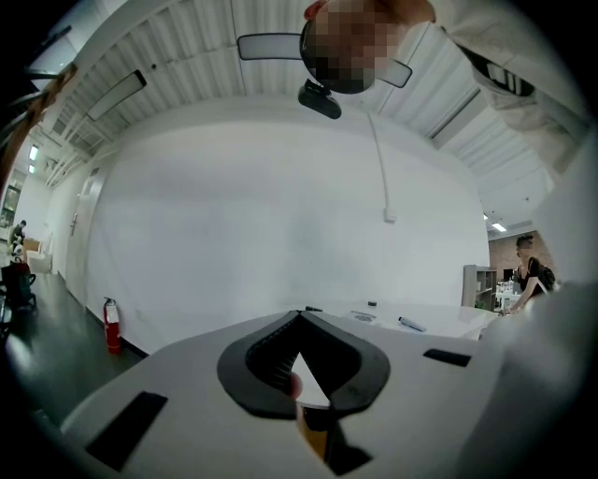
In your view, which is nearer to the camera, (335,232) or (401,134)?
(335,232)

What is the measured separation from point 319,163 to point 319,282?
800 millimetres

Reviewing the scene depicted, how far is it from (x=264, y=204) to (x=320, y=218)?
1.154ft

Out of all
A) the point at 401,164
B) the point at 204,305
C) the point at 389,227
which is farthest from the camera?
the point at 401,164

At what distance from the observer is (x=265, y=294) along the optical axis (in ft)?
2.49

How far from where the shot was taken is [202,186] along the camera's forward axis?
83.9cm

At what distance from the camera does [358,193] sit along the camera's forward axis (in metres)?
0.90

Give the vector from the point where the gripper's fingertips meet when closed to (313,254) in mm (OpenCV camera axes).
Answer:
(75, 28, 705)

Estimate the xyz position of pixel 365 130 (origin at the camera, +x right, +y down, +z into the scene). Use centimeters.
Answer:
(61.0, -101.3, 102.7)

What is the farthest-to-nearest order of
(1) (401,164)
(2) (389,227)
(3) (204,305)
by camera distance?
(1) (401,164)
(2) (389,227)
(3) (204,305)

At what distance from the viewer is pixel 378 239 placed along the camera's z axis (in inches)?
33.90

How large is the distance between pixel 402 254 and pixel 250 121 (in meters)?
1.60

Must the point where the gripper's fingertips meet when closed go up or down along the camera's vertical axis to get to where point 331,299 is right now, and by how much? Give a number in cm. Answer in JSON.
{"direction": "down", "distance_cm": 28.9}

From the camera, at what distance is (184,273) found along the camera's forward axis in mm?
739

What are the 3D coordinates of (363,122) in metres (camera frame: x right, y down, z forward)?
(0.612, -1.143, 1.048)

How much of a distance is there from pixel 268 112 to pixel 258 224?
106.7 centimetres

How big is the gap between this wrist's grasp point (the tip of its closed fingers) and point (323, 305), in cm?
69.5

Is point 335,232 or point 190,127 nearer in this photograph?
point 335,232

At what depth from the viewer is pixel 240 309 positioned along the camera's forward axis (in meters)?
0.73

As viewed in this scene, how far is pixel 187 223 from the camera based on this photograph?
792 mm

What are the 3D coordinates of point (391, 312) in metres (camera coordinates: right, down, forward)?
(0.470, 0.360, 0.595)

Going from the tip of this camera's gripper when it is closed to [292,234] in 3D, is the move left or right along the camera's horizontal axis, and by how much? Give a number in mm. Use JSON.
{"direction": "left", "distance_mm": 45}

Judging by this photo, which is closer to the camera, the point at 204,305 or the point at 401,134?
the point at 204,305

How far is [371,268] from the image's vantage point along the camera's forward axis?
826 millimetres

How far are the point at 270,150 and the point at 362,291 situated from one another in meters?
1.15

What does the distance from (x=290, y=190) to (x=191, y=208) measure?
2.251ft

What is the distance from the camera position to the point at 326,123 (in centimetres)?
100.2
